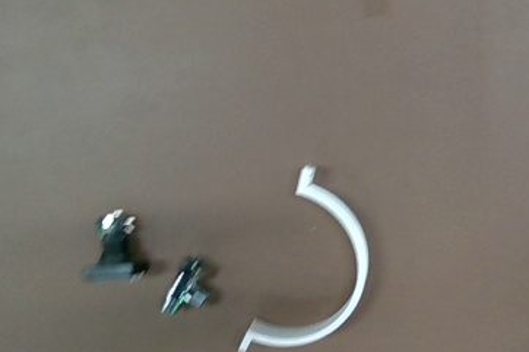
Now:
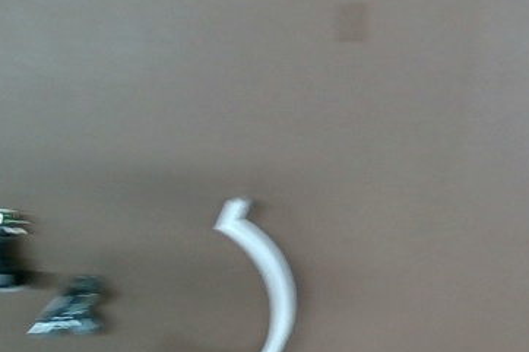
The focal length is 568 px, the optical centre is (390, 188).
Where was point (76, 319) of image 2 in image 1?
[190, 293]
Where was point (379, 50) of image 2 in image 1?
[401, 18]
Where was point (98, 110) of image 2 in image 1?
[179, 116]
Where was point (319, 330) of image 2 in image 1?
[394, 267]
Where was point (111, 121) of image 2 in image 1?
[191, 123]
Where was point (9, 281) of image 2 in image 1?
[133, 272]
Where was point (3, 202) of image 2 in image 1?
[117, 207]
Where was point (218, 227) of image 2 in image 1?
[298, 193]
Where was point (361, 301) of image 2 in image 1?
[426, 236]
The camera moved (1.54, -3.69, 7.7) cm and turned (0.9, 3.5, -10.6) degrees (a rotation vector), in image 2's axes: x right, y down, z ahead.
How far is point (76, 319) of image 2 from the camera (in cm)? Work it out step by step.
Same point in image 1: (190, 293)
Lens distortion: small
With the camera's turn undone = (190, 293) rotated by (-0.9, -3.5, 10.6) degrees = (132, 262)
Shift in y = 262 − 319 = -57 px
Pixels from centre = 262 − 188 = 74 px
Depth = (focal length × move down − pixels from centre × move ahead) / shift = (568 × (-3.69) − 74 × 7.7) / (-57) = (-2095.92 − 569.8) / (-57) = -2665.72 / (-57) = 46.8 cm
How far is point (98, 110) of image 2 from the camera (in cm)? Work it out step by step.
Same point in image 1: (179, 116)
Lens distortion: small
With the camera's turn undone = (179, 116) rotated by (-0.9, -3.5, 10.6) degrees = (156, 82)
Shift in x = 156 − 98 = 58 px
Pixels from centre = 156 − 390 = -234 px
Depth = (focal length × move right − pixels from centre × move ahead) / shift = (568 × 1.54 − (-234) × 7.7) / 58 = (874.72 − (-1801.8)) / 58 = 2676.52 / 58 = 46.1 cm
